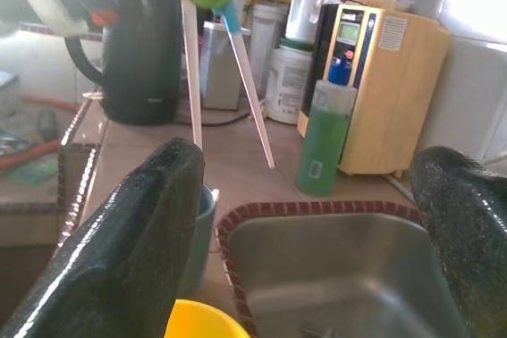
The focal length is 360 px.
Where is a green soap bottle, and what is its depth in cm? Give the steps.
Position in the image: (334, 97)
Edge pixels: (312, 194), (342, 59)
Span in pixels = √((342 - 312)² + (194 - 59)²) = 138 px
Physical span ≈ 20.5 cm
Depth = focal length · physical span / span in pixels = 360 · 20.5 / 138 = 53.5 cm
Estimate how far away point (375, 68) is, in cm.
55.7
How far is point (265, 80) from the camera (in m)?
1.076
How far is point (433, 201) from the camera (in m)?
0.086
